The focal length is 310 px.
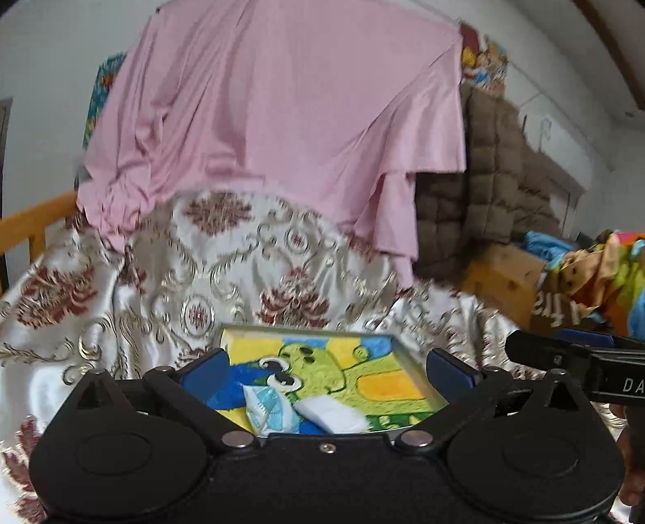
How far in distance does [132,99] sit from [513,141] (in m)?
1.25

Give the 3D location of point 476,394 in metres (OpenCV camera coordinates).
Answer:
(0.045, 0.038, 0.075)

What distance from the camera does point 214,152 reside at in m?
0.96

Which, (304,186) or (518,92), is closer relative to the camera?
(304,186)

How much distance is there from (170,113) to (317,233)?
68.5cm

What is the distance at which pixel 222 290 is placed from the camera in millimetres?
564

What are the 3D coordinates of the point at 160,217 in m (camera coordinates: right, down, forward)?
(-0.388, -0.111, 0.657)

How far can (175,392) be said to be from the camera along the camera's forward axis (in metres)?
0.08

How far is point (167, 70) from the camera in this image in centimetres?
82.5

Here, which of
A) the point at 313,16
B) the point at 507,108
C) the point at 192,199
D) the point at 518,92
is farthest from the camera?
the point at 518,92

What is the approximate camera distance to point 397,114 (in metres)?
0.93

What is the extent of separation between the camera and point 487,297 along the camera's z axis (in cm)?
75.9

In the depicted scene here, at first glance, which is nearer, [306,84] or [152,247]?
[152,247]

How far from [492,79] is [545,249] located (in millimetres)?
1120

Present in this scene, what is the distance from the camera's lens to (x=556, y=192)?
1.66 meters

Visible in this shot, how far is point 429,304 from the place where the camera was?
781 millimetres

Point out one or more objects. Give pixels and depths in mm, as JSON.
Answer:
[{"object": "patterned satin cloth", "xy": [169, 282], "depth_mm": 527}, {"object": "tray", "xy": [418, 374], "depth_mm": 518}, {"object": "blue-and-white packet", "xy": [269, 409], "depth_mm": 341}]

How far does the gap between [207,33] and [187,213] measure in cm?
72.9
